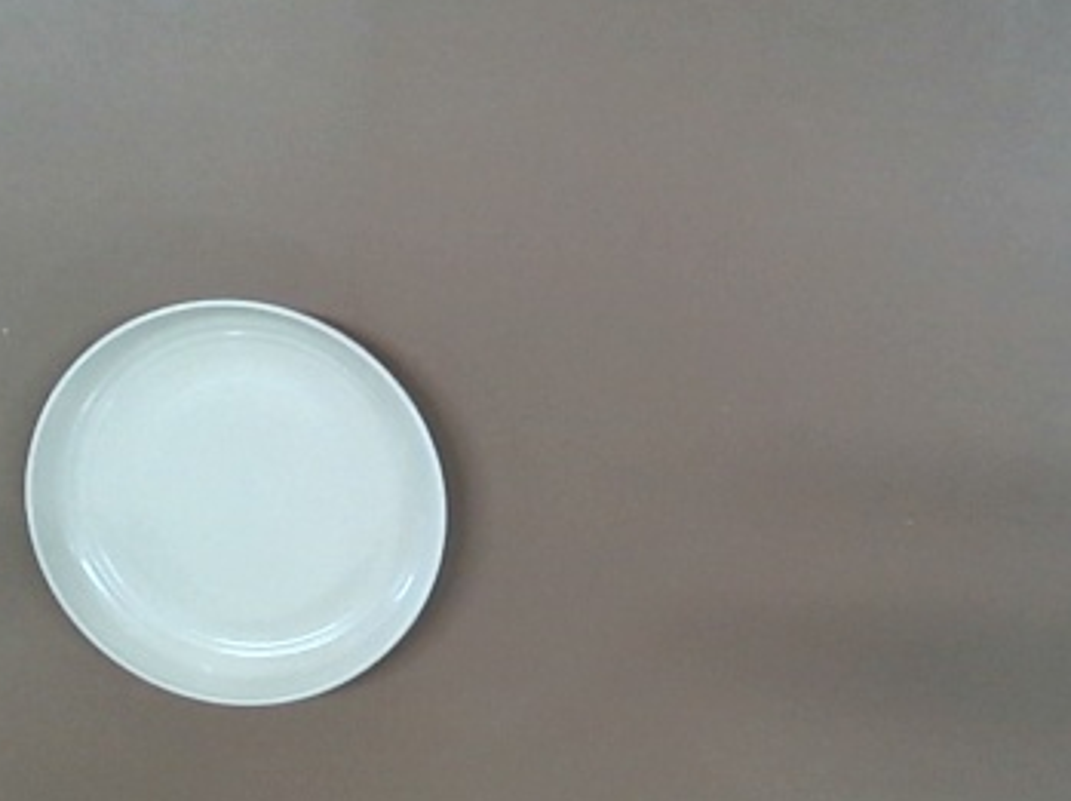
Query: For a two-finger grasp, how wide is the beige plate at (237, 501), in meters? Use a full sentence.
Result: From the image, the width of the beige plate at (237, 501) is estimated at 0.200 meters.
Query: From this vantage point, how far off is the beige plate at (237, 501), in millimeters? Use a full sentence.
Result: The beige plate at (237, 501) has a depth from the camera of 579 millimeters.
